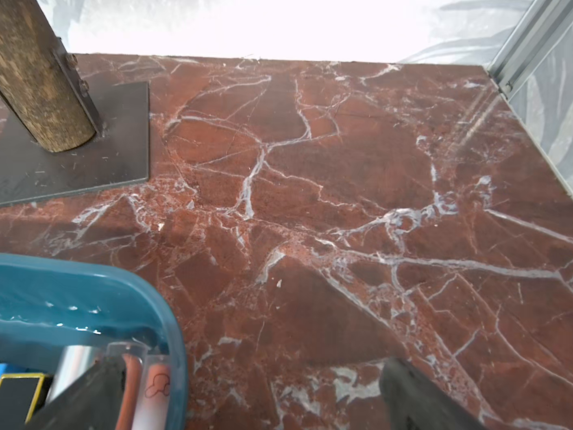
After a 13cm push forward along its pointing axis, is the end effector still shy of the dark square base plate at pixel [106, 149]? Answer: yes
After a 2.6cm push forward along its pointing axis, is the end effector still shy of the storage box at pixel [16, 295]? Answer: yes
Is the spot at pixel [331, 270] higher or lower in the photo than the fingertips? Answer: higher
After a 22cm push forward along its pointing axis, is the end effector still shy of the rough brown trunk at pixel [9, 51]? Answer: no
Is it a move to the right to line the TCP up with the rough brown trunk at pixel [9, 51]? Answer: no
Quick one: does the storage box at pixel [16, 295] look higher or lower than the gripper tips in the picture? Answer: higher
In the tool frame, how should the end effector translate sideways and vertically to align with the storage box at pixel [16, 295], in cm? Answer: left by 13.7, down by 2.4
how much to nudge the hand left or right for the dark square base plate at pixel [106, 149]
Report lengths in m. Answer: left by 0.140
